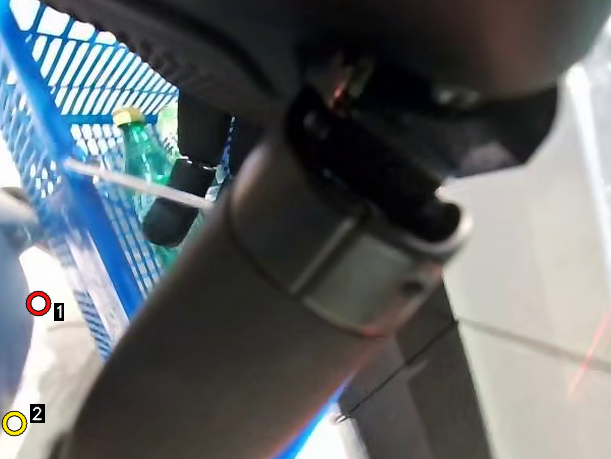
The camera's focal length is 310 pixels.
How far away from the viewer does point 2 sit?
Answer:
0.405 m
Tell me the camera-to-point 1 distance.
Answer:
0.423 m
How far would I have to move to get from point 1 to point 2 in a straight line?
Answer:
0.163 m
